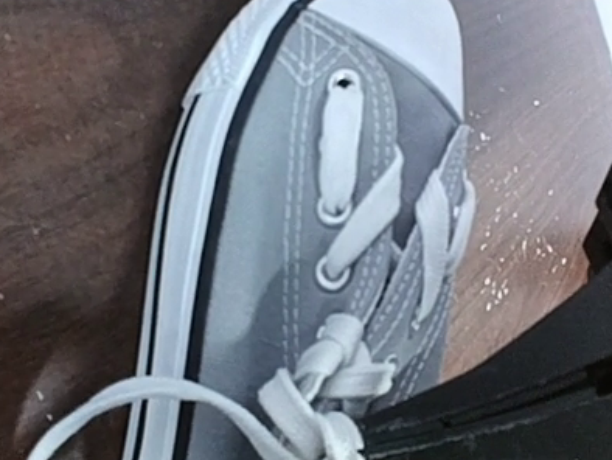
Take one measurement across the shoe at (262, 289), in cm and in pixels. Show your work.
Real size: about 8.2 cm
Opposite edges: (154, 242), (439, 366)
Size in the image = sqrt((439 - 154)^2 + (366 - 242)^2) = 311 px
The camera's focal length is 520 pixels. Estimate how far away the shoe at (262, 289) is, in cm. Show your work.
Depth = focal length * real size / size in the image = 520 * 8.2 / 311 = 13.7 cm
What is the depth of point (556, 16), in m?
0.422
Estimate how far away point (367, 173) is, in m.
0.131
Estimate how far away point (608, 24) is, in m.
0.621
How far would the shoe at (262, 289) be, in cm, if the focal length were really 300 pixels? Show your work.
Depth = focal length * real size / size in the image = 300 * 8.2 / 311 = 7.9 cm
